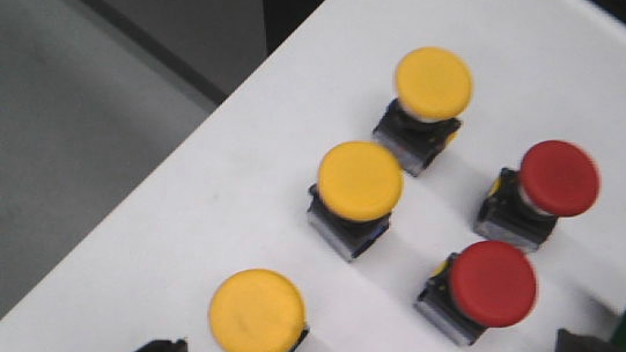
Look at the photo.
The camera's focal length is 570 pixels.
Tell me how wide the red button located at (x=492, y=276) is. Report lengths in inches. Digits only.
1.5
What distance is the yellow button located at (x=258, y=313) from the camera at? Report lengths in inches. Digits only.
9.0
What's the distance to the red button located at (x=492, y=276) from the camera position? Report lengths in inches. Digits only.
9.7
